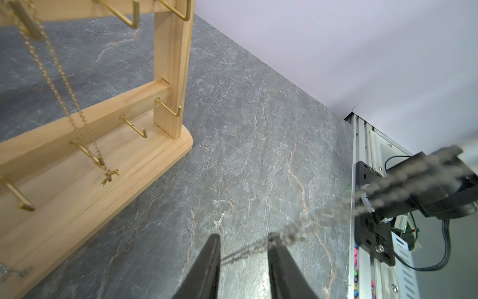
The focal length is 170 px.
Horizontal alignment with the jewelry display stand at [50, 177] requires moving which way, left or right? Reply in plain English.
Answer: To grasp the jewelry display stand at [50, 177], the jaws have to slide left.
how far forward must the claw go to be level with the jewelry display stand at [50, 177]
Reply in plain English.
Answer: Along the gripper's pointing direction, the jewelry display stand at [50, 177] lies ahead of the fingertips by 8.2 centimetres.
